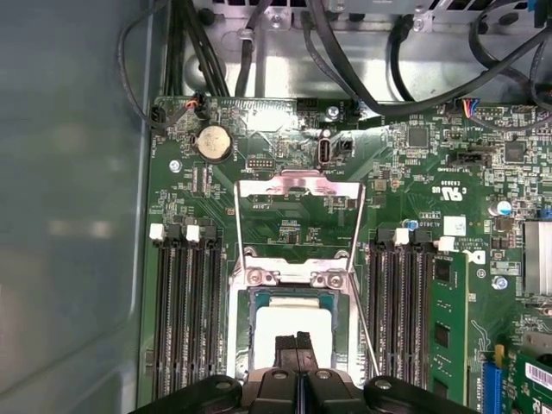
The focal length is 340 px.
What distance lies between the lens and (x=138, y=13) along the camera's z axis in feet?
0.628

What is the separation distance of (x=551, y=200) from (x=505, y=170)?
0.032m

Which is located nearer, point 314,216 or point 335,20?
point 314,216

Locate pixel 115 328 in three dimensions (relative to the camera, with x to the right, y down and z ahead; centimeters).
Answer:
(-8.3, 6.2, 17.8)

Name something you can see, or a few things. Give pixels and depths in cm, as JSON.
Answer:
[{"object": "cover", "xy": [297, 183], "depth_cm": 15.8}]

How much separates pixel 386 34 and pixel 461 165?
9.9 centimetres

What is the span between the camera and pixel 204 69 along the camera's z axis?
22.1cm

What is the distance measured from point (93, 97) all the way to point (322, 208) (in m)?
0.131

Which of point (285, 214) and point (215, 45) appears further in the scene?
point (215, 45)

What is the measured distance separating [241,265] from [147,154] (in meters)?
0.088

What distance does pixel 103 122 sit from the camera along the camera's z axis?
16.0cm

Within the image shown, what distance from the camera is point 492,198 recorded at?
20.2 cm

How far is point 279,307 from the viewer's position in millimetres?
194

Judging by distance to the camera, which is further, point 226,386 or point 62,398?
point 62,398

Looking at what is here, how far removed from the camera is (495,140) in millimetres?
205

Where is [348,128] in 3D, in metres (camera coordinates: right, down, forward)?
(0.045, -0.049, 0.207)

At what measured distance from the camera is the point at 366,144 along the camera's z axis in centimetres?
20.7

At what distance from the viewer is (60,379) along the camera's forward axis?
5.28 inches
